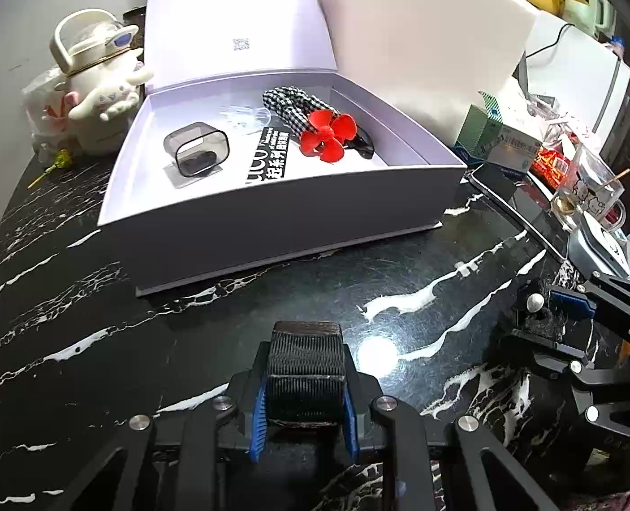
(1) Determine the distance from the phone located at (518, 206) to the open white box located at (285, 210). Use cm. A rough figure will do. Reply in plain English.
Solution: They're about 26 cm apart.
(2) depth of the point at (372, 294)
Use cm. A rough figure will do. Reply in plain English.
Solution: That's 16 cm.
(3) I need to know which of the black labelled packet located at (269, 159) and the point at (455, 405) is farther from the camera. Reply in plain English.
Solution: The black labelled packet located at (269, 159), it's more distant.
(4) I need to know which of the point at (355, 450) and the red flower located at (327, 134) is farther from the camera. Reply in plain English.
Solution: Farther: the red flower located at (327, 134)
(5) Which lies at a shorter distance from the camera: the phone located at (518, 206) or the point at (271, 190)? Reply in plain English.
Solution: The point at (271, 190) is closest.
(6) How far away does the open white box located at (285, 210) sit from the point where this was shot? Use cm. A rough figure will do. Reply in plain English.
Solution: I'd say 14 cm.
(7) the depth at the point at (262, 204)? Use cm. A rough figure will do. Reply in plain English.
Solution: The camera is 13 cm from the point at (262, 204).
